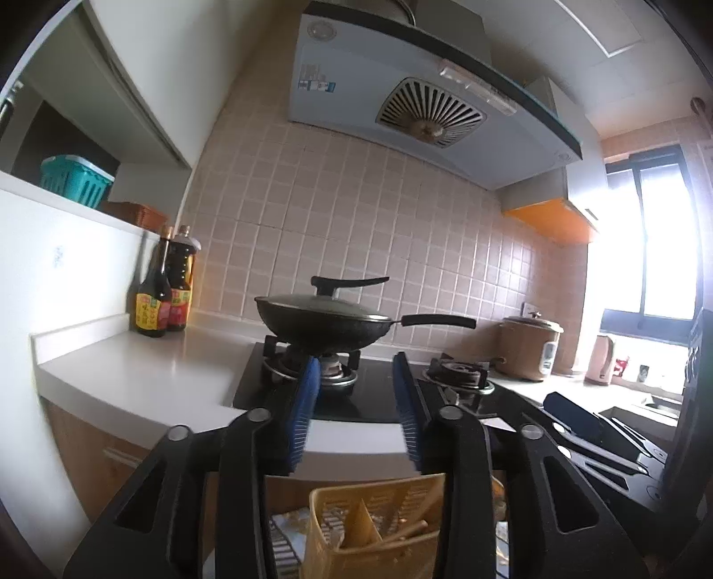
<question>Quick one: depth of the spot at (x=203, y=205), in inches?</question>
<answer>Roughly 29.6 inches.</answer>
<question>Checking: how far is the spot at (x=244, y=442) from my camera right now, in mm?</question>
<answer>Its depth is about 66 millimeters.</answer>
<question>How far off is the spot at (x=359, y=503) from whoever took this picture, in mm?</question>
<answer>192 millimeters.</answer>
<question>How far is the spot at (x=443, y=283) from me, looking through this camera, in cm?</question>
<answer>I'd say 99.8 centimeters.</answer>
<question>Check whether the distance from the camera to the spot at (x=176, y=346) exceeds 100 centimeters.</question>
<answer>no</answer>
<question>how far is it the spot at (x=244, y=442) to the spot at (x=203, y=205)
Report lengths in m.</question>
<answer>About 0.891 meters, straight-line.</answer>
